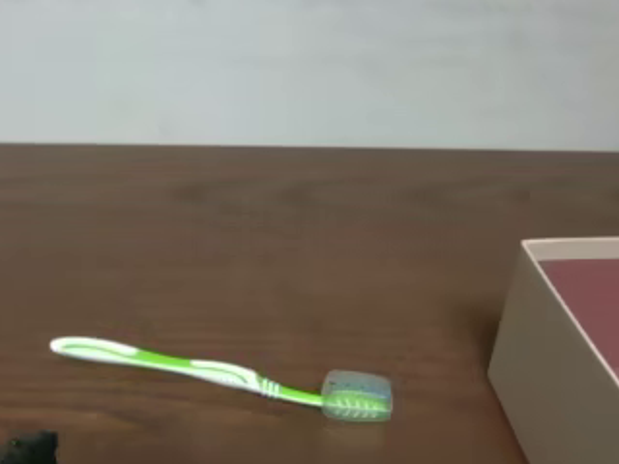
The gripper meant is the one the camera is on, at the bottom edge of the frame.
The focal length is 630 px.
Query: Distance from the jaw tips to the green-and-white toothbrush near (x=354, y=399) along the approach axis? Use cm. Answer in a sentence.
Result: The forward distance from the fingertips along the gripper's pointing direction to the green-and-white toothbrush near (x=354, y=399) is 17.9 centimeters.
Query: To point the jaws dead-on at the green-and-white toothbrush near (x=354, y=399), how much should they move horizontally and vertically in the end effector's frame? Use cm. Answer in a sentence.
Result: The alignment correction needed for the green-and-white toothbrush near (x=354, y=399) in the gripper frame is 0.4 centimeters to the right and 14.2 centimeters down.
